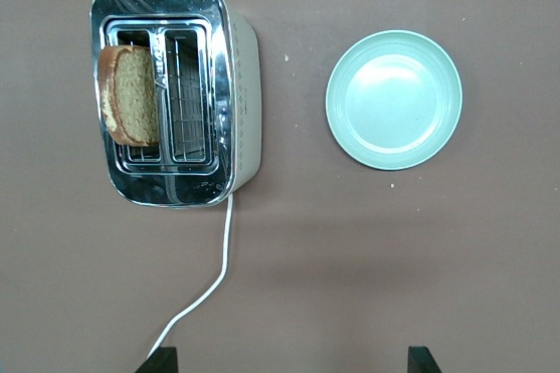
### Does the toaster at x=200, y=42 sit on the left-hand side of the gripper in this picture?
yes

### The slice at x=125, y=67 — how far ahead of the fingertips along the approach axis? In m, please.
Looks like 0.249 metres.

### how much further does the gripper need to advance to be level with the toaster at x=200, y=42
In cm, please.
Looks like 26.6 centimetres.

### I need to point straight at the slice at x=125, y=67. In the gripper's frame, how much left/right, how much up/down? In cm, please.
It's 18.9 centimetres left and 18.4 centimetres up in the gripper's frame.

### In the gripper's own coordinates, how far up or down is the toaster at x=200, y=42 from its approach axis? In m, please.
The gripper should go 0.214 metres up.

